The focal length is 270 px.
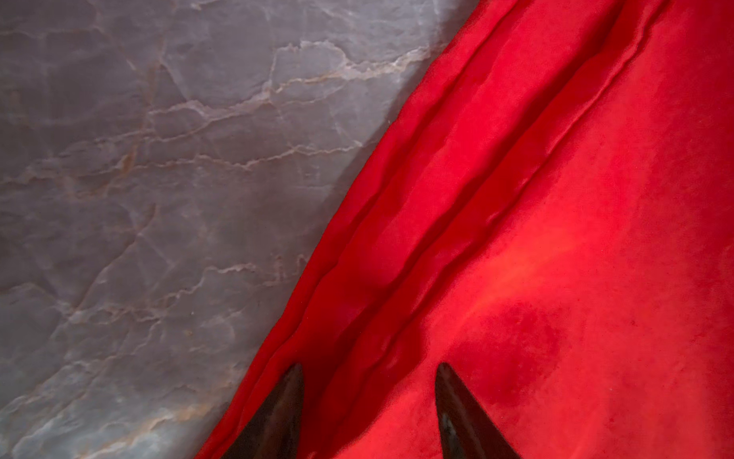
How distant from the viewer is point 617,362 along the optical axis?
0.108 m

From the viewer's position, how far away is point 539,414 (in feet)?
0.336

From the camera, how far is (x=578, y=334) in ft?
0.347

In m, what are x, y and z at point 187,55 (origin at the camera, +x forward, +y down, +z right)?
(0.101, -0.061, -0.068)

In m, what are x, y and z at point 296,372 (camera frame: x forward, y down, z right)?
(0.090, 0.044, -0.023)

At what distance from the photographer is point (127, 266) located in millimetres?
99

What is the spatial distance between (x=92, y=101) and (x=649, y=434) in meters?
0.246

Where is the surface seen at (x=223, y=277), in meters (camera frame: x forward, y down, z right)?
(0.104, 0.017, -0.055)

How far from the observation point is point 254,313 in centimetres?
10.6

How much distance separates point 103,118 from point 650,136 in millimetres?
207

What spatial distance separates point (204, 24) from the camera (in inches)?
4.00

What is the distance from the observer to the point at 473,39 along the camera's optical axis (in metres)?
0.103

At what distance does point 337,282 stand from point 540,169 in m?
0.082

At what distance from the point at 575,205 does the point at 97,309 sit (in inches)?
7.01

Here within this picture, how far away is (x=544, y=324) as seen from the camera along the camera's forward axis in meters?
0.105

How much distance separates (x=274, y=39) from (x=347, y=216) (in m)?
0.072

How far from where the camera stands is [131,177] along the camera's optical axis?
99mm

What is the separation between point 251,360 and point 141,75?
0.355ft
